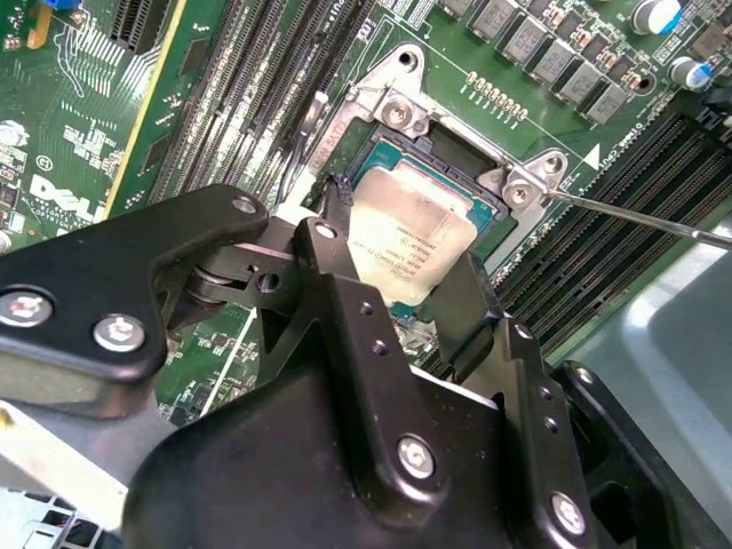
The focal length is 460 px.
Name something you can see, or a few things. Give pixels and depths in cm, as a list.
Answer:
- cpu [403,235]: 14.9 cm
- square socket [397,111]: 13.1 cm

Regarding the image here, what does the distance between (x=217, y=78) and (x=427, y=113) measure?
6.1 centimetres

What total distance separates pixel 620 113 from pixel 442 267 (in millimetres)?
72

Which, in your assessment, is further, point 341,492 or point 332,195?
point 332,195

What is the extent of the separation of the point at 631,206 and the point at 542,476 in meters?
0.110

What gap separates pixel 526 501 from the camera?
6.9 centimetres

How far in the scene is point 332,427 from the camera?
70 millimetres

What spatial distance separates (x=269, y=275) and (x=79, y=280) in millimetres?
47

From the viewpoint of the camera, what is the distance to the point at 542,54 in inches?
4.87

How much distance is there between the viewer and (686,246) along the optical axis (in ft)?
0.521

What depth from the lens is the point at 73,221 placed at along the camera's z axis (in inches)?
6.23

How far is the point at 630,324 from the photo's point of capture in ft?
0.556

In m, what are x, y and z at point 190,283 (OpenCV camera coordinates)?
(-0.039, 0.003, 0.102)

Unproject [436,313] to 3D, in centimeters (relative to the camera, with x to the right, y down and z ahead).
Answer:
(2.5, 1.5, 15.6)

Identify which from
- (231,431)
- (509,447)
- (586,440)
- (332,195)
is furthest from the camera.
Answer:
(332,195)

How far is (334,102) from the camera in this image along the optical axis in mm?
134

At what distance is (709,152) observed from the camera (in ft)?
0.455

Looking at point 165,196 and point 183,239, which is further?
point 165,196
